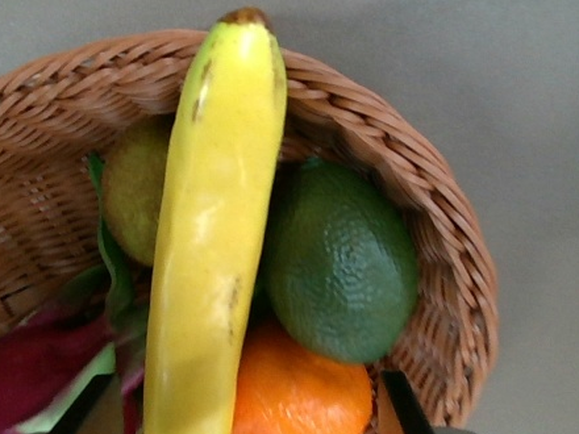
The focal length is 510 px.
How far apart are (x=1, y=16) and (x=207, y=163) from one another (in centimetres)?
16.3

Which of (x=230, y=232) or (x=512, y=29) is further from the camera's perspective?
(x=512, y=29)

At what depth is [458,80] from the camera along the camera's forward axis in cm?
23.5

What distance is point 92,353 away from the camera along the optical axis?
0.771ft

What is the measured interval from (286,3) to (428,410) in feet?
0.632

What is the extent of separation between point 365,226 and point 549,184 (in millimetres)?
113

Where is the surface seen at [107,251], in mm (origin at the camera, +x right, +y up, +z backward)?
(-82, -16, -228)

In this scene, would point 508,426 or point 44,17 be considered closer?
point 44,17

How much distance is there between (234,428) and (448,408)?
0.091 metres

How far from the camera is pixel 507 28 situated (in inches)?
8.86

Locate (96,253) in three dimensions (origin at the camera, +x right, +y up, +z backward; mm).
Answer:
(-105, -20, -276)

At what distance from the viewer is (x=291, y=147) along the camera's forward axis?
0.233m

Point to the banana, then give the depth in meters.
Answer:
(208, 266), 0.178 meters

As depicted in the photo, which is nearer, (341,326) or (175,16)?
(341,326)

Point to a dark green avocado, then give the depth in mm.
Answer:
[340, 259], 193 mm

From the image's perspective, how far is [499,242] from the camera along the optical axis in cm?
26.0

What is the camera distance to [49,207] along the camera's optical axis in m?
0.268

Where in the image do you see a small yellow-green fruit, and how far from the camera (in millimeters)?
(133,187), 206 millimeters

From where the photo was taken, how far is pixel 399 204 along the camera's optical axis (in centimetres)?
21.6

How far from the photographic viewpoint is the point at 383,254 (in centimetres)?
19.5
